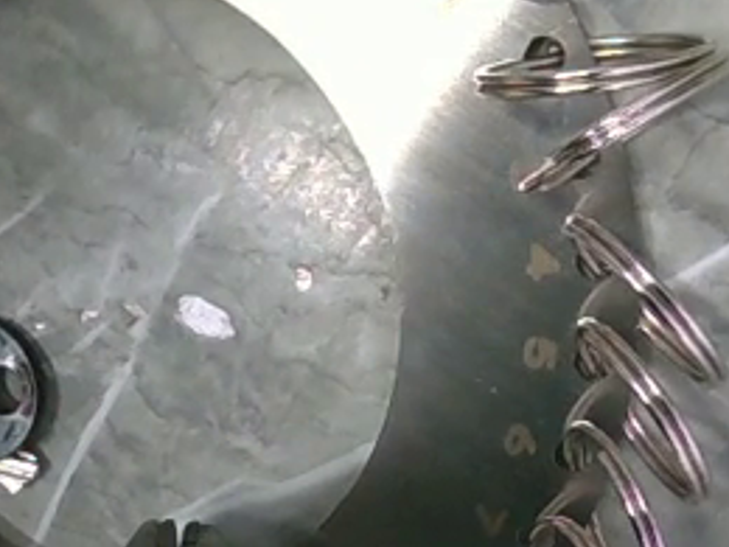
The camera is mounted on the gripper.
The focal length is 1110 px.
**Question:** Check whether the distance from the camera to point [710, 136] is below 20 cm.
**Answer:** yes

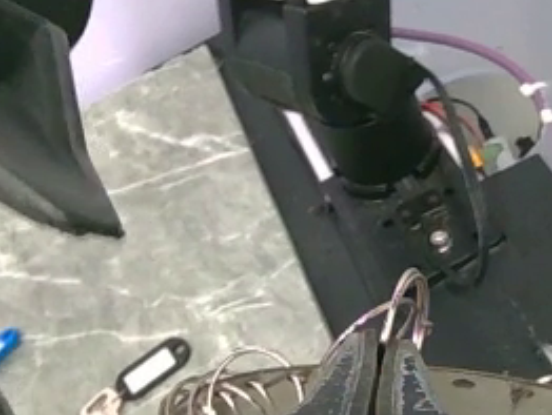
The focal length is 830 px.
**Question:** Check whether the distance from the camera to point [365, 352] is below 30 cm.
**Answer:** yes

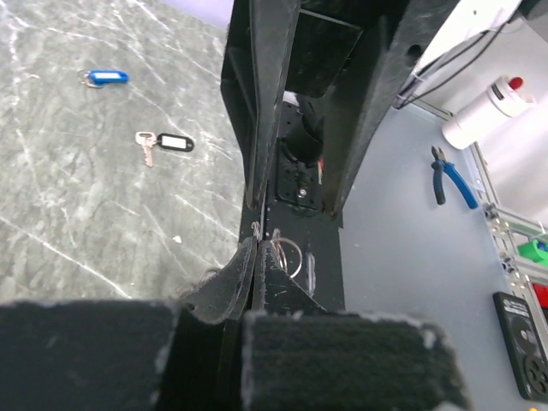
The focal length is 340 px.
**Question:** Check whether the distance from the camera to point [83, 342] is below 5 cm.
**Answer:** yes

